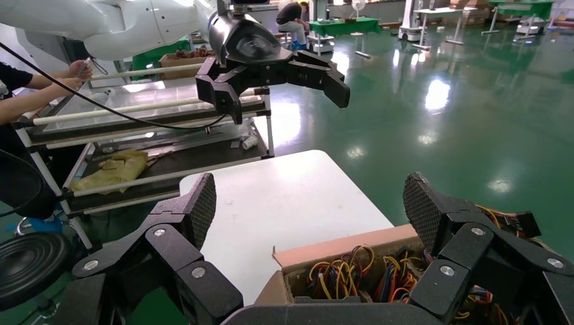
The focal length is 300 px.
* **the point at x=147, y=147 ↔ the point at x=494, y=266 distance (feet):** 6.9
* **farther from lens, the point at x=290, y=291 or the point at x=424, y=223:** point at x=290, y=291
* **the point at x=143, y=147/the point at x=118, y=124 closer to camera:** point at x=118, y=124
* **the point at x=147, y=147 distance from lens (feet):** 6.4
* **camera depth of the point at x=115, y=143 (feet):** 6.5
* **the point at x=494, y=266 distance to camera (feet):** 0.3
